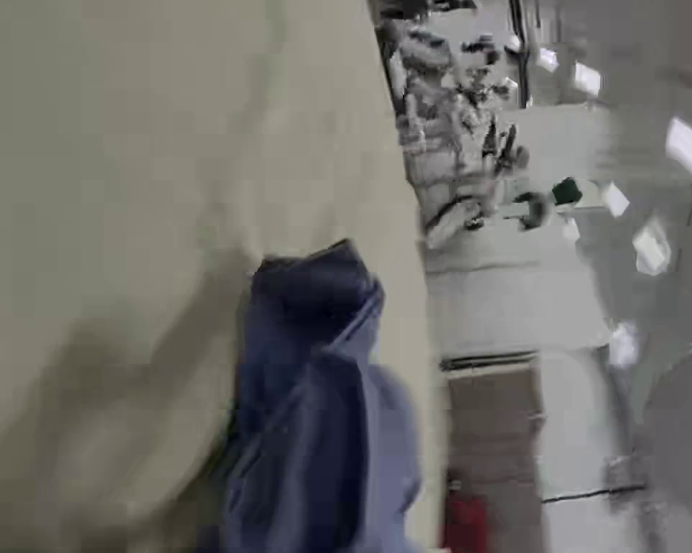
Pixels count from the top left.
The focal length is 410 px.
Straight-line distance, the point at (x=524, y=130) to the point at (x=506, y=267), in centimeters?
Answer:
Approximately 304.4 cm.
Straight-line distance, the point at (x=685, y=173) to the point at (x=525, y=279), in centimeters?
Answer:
Approximately 456.3 cm.
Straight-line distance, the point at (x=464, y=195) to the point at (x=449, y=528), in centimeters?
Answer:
Approximately 222.0 cm.
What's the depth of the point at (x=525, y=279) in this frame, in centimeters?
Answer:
Somewhere near 337.6 cm.
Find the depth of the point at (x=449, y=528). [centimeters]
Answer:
Approximately 92.8 cm.
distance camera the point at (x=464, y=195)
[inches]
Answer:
Maybe 106.0 in.
